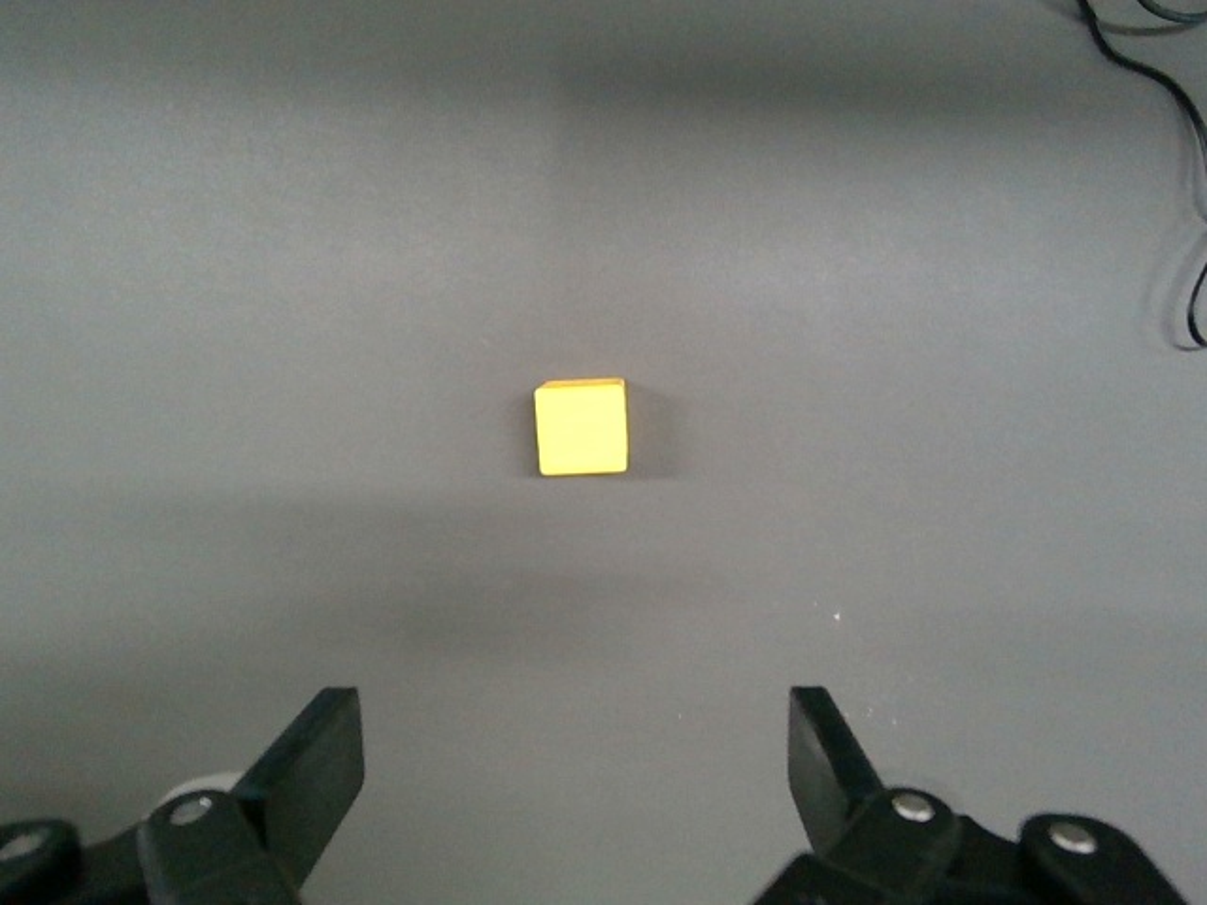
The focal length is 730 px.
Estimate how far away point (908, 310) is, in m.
0.448
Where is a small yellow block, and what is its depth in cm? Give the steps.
Location: (579, 413)
Endpoints: (579, 379), (583, 473)
Size in pixels = √((583 − 579)² + (473 − 379)²) = 94 px
Physical size ≈ 5.4 cm
Distance from the camera = focal length × physical size / size in pixels = 730 × 5.4 / 94 = 41.9 cm
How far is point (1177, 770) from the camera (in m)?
0.496
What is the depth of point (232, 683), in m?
0.504
